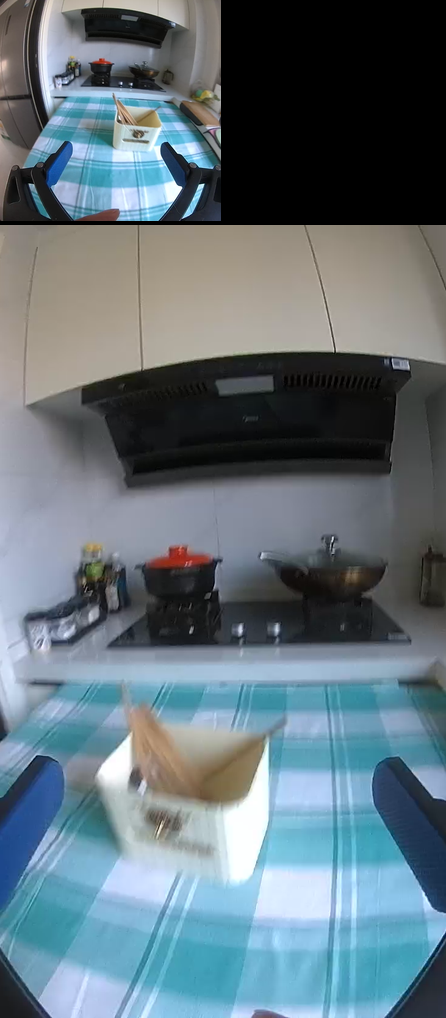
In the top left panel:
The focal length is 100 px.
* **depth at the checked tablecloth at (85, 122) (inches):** 20.5
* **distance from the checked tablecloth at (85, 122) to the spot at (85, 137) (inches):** 4.3
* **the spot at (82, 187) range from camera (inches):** 9.6
